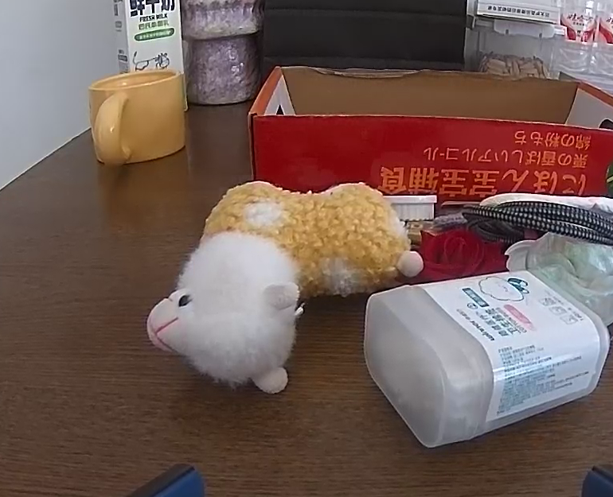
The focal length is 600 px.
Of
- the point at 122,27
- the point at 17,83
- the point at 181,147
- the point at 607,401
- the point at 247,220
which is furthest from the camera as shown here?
the point at 17,83

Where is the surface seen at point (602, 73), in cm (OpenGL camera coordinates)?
(40.6, 26.1, -74.3)

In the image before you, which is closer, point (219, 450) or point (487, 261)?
point (219, 450)

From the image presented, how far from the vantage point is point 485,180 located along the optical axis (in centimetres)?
40.8

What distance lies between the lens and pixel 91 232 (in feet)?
1.361

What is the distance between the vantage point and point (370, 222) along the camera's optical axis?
283 millimetres

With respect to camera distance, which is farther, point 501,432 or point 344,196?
point 344,196

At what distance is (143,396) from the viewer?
0.250 m

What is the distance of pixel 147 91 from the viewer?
0.535 meters

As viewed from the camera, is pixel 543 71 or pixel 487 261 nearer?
pixel 487 261

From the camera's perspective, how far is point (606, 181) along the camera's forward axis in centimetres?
40.3

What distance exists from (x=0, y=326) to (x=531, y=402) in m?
0.281

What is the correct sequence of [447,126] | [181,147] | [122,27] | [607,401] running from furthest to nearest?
[122,27], [181,147], [447,126], [607,401]

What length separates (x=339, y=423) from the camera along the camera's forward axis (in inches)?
9.06

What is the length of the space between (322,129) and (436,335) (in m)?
0.221

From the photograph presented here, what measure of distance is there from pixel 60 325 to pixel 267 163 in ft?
0.583

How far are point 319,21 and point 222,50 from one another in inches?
5.21

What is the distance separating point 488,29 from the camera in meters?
0.686

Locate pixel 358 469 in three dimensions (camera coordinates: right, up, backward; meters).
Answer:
(0.018, -0.081, -0.207)

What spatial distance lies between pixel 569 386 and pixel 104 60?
868 millimetres

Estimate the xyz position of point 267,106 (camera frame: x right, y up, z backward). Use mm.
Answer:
(-32, 109, -450)

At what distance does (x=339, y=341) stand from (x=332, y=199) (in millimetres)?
69

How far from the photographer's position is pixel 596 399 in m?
0.233
